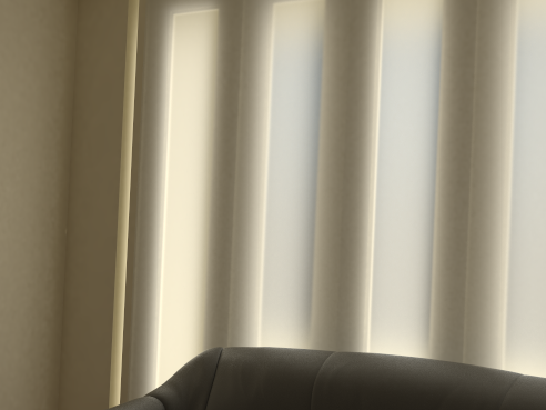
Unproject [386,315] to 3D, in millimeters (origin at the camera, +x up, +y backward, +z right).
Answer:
(-442, -3993, 455)

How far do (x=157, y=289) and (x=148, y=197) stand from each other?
0.44 meters

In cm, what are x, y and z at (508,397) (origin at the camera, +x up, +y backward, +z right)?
(-64, -335, 78)

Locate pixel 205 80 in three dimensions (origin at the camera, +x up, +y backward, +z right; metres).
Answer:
(0.58, -4.55, -0.31)

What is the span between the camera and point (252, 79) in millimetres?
4409

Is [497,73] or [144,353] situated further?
[144,353]

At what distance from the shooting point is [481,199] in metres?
3.81

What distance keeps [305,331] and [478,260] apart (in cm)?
82

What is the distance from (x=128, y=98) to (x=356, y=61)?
131cm

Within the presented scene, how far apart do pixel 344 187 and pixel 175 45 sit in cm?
115

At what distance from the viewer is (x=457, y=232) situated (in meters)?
3.85

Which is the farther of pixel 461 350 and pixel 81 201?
pixel 81 201

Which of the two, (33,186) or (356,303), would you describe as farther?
(33,186)

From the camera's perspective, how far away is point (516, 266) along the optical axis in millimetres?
3720

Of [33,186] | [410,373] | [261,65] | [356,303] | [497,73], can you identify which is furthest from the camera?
[33,186]

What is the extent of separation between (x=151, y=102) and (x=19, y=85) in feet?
2.15

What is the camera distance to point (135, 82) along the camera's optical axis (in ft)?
15.8

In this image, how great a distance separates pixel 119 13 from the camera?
4892 mm

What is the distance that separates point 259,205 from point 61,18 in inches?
59.6

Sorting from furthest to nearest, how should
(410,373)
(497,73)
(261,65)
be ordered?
(261,65) > (497,73) > (410,373)

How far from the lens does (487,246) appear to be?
378cm

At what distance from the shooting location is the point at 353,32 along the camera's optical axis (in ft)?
13.6

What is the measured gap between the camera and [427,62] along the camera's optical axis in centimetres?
396
